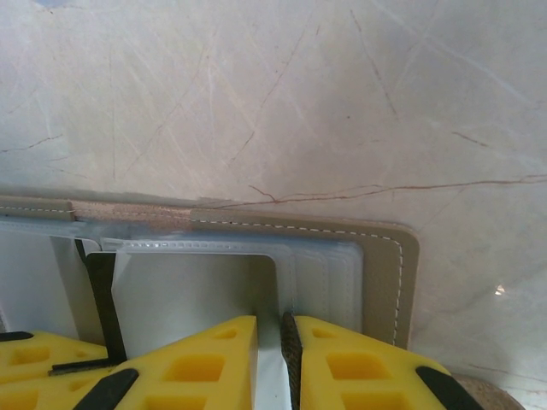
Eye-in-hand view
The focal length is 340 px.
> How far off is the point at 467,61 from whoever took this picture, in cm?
That's 6.2 centimeters.
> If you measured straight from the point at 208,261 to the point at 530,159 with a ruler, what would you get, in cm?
7.5 centimeters or so.
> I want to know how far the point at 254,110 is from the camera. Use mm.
The camera is 79 millimeters from the point at 254,110.
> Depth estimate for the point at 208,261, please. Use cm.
Maybe 8.9 centimeters.
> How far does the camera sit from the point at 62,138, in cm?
Maybe 10.2 centimeters.
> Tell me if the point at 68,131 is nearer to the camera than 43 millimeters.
No.
